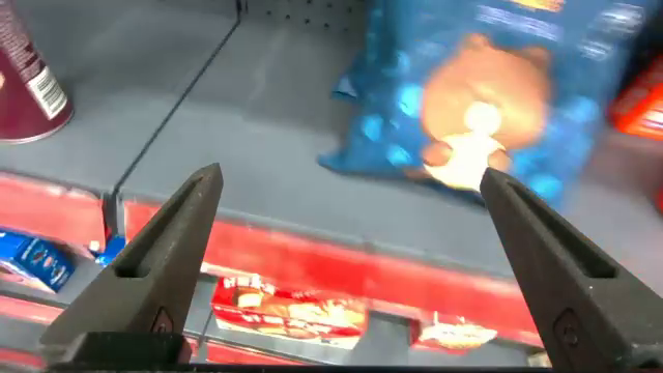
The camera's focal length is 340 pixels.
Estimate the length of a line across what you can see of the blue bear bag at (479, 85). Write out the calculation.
Actual size ≈ 21.8 cm
Edges: (352, 68), (607, 103)
Size in the image = √((607 - 352)² + (103 - 68)²) = 257 px
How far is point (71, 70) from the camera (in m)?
0.328
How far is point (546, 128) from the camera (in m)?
0.231
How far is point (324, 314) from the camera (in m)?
0.522
